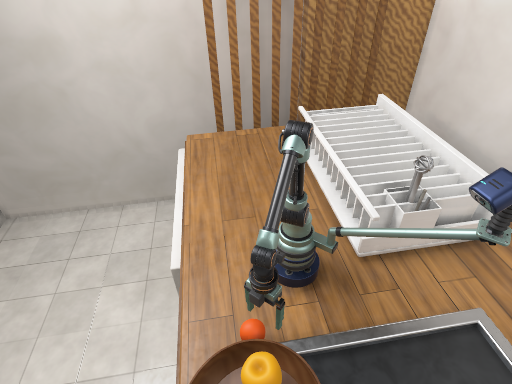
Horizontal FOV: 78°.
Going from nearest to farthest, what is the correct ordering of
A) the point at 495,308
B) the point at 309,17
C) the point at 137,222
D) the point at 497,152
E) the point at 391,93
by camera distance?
the point at 495,308, the point at 497,152, the point at 309,17, the point at 391,93, the point at 137,222

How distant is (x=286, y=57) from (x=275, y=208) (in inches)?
74.28

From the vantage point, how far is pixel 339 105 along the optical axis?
2.25 meters

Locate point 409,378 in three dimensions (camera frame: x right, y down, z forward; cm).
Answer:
(40.5, 49.2, 83.7)

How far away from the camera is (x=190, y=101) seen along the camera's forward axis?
237.0 centimetres

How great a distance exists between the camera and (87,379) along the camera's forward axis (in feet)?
5.53

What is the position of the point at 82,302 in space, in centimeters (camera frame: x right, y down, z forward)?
(-112.7, 71.8, 205.9)

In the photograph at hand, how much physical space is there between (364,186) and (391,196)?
10.1 cm

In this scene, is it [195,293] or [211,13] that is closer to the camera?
[195,293]

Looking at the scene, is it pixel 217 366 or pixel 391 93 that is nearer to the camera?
pixel 217 366

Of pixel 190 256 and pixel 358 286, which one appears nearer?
pixel 358 286

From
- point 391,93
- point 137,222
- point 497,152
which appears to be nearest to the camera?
point 497,152

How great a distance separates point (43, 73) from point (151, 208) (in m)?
1.26

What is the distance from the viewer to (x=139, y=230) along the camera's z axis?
2.58 meters

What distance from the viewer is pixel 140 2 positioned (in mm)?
1951

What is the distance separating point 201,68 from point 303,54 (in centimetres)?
72.0

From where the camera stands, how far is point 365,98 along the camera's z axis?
224.1 centimetres

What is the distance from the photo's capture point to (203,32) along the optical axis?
2105 mm

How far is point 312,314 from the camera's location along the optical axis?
3.263 feet

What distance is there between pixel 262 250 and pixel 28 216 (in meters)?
2.87

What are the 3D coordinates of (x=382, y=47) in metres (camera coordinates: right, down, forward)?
(0.819, -0.936, 2.052)

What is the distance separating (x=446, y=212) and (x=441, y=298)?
322mm

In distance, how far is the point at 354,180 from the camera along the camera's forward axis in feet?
3.97
